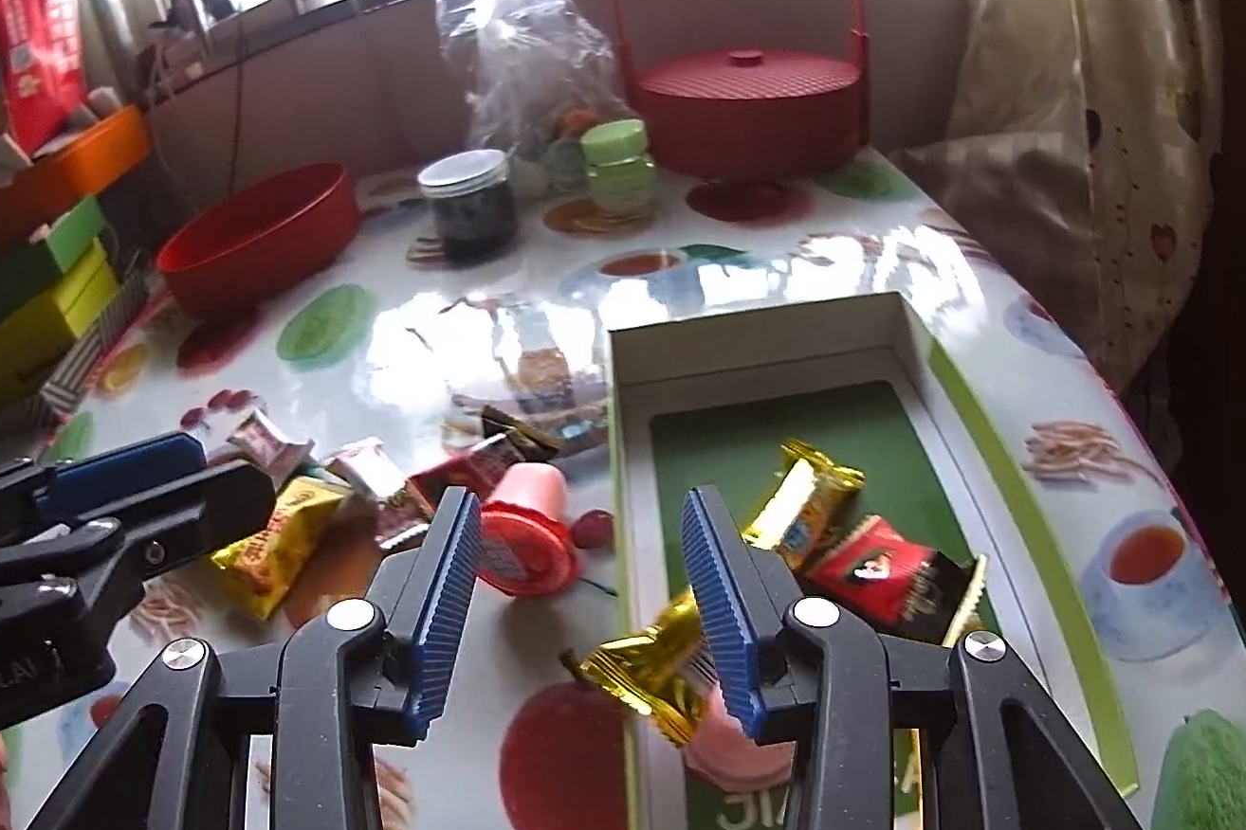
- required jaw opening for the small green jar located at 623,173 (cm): 5.2
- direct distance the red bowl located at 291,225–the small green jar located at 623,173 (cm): 27.4
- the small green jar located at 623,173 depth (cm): 42.1
